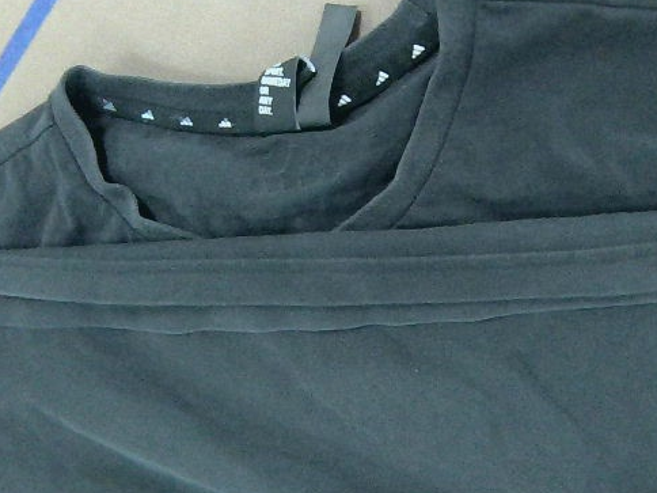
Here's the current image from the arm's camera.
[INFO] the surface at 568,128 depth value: 10.1 inches
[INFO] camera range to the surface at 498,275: 10.2 inches
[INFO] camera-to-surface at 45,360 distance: 12.9 inches
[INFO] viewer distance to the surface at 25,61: 12.7 inches
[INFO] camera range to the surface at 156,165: 11.9 inches
